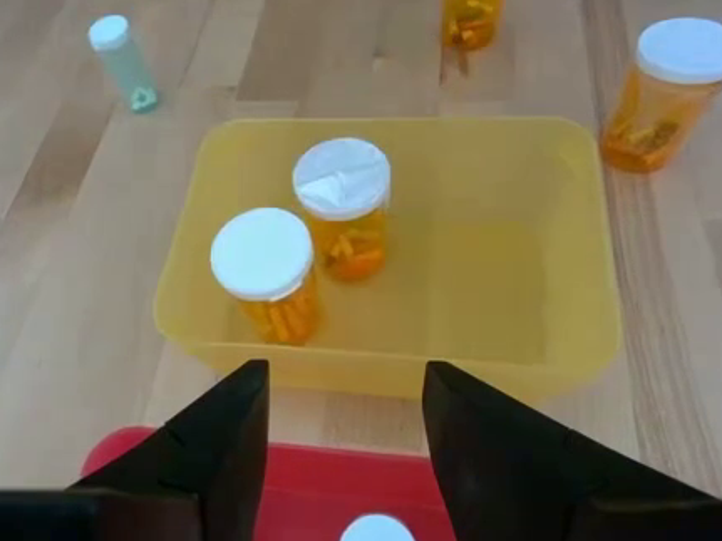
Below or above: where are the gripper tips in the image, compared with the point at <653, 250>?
The gripper tips appear below the point at <653, 250> in the image.
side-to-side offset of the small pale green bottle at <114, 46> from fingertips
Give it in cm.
Roughly 12.8 cm left for the small pale green bottle at <114, 46>.
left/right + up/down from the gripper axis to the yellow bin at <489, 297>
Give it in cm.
To center the yellow bin at <489, 297> on the tool axis, the gripper moves 9.1 cm right and 4.0 cm down.
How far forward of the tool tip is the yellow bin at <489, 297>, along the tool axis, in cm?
Looks like 17.2 cm.
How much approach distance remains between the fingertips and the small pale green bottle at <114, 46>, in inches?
11.3 in or so.
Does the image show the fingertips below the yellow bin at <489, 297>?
Yes.
